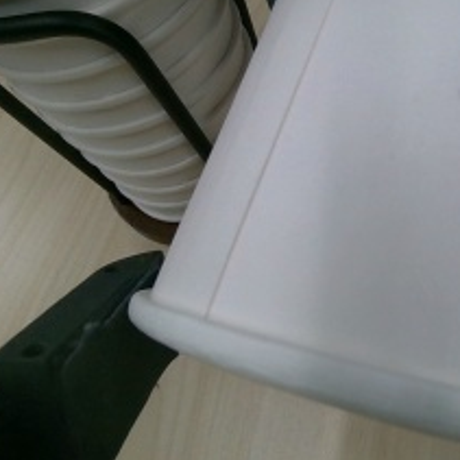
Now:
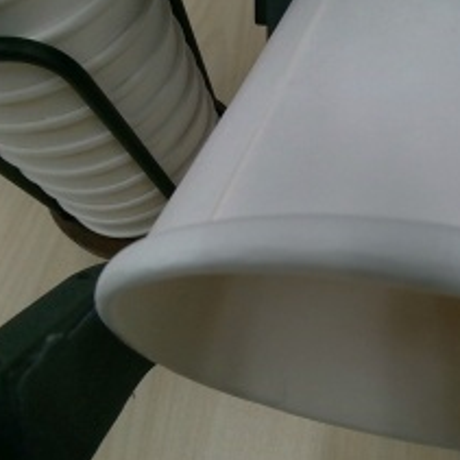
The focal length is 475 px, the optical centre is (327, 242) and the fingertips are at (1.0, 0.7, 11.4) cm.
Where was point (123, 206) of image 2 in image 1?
[177, 189]
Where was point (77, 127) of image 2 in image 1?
[134, 105]
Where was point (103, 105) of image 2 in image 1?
[159, 84]
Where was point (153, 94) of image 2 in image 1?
[208, 73]
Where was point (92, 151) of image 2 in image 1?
[148, 131]
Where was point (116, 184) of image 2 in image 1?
[171, 166]
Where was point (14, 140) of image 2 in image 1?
[75, 120]
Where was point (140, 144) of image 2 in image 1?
[195, 125]
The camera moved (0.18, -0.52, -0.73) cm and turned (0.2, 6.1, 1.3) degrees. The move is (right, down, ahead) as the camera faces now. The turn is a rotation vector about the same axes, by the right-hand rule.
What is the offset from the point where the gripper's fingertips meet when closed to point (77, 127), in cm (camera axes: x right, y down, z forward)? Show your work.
Match in image 1: (134, 105)
Lens distortion: small
With the camera's turn undone = (134, 105) rotated by (-0.2, -6.1, -1.3) degrees = (69, 105)
Parallax in y = 105 - 127 = -22 px
Pixels from centre = 105 - 242 = -137 px
Depth = (focal length · move down - pixels from centre · move ahead) / parallax = (475 · (-0.52) - (-137) · (-0.73)) / (-22) = (-247 - 100.01) / (-22) = -347.01 / (-22) = 15.8 cm
Right of the camera = (x - centre x) · depth / focal length = (77 - 327) · 15.8 / 475 = -8.3 cm
Down from the camera = (y - centre y) · depth / focal length = (127 - 242) · 15.8 / 475 = -3.8 cm
From the fingertips = (right, down, depth) - fingertips = (-8.3, -3.8, 15.8) - (1.0, 0.7, 11.4) = (-9.3, -4.5, 4.4) cm
Between the fingers? no
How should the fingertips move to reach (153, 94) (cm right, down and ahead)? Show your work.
Match in image 1: (208, 73)
Lens distortion: small
With the camera's turn undone = (208, 73) rotated by (-0.2, -6.1, -1.3) degrees = (149, 73)
Parallax in y = 73 - 94 = -21 px
Pixels from centre = 73 - 242 = -169 px
Depth = (focal length · move down - pixels from centre · move ahead) / parallax = (475 · (-0.52) - (-169) · (-0.73)) / (-21) = (-247 - 123.37) / (-21) = -370.37 / (-21) = 17.6 cm
Right of the camera = (x - centre x) · depth / focal length = (153 - 327) · 17.6 / 475 = -6.4 cm
Down from the camera = (y - centre y) · depth / focal length = (94 - 242) · 17.6 / 475 = -5.5 cm
From the fingertips = (right, down, depth) - fingertips = (-6.4, -5.5, 17.6) - (1.0, 0.7, 11.4) = (-7.4, -6.2, 6.2) cm
Between the fingers? no
